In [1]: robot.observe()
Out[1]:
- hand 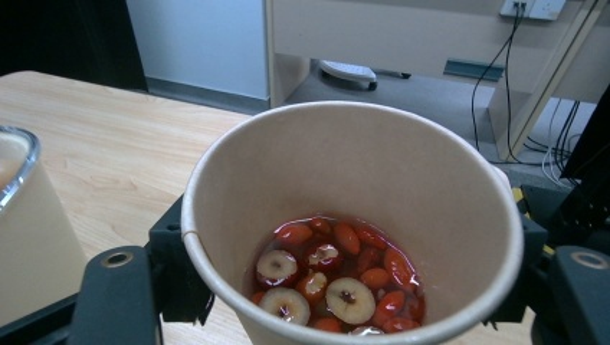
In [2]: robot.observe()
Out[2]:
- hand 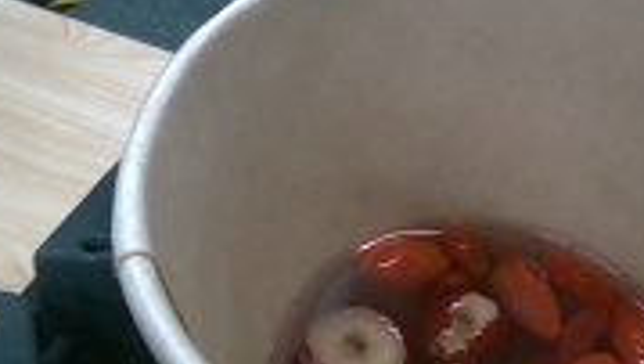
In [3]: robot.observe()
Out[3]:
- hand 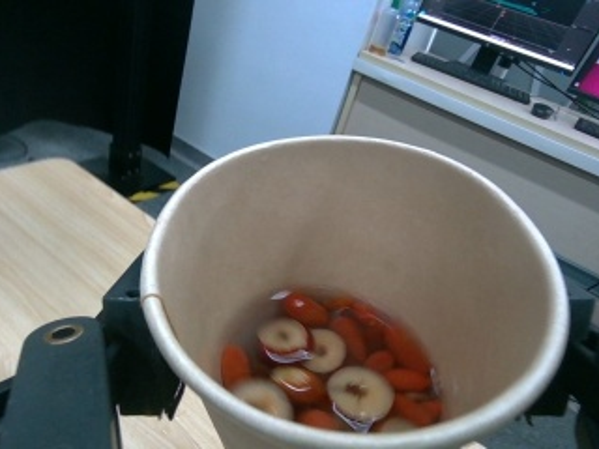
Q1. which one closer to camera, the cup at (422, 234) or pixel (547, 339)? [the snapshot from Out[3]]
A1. pixel (547, 339)

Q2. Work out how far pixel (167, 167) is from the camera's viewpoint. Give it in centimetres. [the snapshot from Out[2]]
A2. about 8.1 cm

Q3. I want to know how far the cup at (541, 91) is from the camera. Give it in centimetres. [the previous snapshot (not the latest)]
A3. about 11.9 cm

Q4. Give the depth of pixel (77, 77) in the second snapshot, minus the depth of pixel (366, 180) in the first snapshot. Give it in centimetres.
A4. 37.0 cm

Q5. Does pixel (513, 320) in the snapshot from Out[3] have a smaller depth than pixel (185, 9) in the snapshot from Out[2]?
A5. yes

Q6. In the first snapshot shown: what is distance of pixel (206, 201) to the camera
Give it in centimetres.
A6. about 8.0 cm

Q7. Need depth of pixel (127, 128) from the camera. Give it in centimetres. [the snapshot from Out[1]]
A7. about 42.3 cm

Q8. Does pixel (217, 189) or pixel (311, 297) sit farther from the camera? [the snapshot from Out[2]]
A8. pixel (311, 297)

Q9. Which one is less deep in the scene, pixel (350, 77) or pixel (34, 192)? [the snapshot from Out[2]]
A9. pixel (350, 77)

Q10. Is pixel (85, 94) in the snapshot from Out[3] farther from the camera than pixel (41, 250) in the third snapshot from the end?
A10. yes

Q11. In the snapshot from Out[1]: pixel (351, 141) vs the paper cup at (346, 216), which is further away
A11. the paper cup at (346, 216)

